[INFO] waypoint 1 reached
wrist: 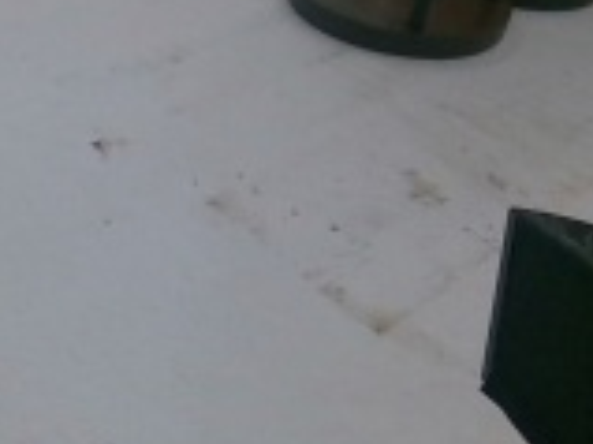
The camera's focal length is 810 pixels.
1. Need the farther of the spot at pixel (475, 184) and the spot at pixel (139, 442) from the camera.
spot at pixel (475, 184)
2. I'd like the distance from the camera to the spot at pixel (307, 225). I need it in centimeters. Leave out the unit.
28
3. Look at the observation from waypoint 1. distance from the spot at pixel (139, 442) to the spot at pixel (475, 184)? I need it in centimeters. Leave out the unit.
17
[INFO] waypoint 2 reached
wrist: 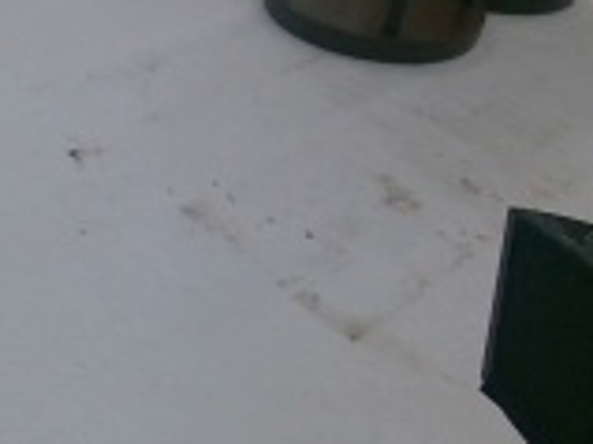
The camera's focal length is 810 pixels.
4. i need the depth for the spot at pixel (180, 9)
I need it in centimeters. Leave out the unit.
40
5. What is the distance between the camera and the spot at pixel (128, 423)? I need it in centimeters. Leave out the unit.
20
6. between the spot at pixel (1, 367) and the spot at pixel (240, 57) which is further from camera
spot at pixel (240, 57)
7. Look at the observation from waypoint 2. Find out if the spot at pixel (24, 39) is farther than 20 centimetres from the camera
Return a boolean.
True
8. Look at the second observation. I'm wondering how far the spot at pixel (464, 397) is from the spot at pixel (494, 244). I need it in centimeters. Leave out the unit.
7
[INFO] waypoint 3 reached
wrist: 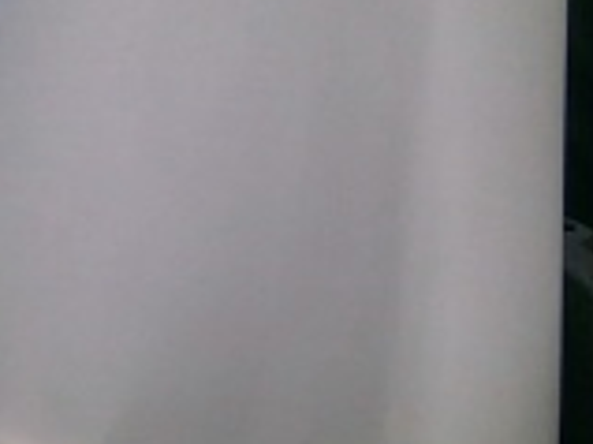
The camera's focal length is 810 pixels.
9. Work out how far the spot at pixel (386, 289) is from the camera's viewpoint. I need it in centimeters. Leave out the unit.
7
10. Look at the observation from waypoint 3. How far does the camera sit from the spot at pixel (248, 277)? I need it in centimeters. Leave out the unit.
7
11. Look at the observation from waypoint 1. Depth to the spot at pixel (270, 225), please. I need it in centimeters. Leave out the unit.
27
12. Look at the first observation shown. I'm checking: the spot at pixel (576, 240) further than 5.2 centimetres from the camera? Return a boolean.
True
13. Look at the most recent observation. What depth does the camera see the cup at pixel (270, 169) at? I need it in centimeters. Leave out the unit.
7
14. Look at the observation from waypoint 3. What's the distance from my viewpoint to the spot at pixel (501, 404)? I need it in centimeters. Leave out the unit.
8
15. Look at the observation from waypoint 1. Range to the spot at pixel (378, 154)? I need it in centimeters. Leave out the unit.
32
